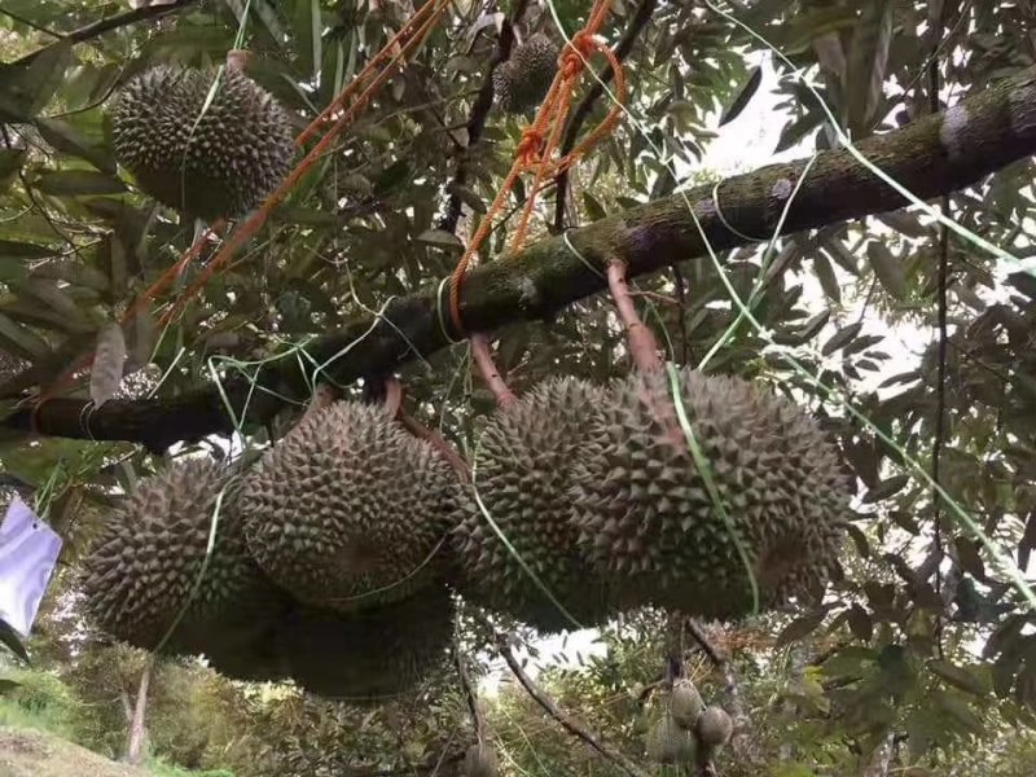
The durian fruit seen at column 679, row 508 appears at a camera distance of 1.23 m.
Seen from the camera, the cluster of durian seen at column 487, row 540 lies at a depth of 1.37 m.
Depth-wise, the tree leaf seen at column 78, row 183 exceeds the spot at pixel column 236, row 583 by 0.37 m.
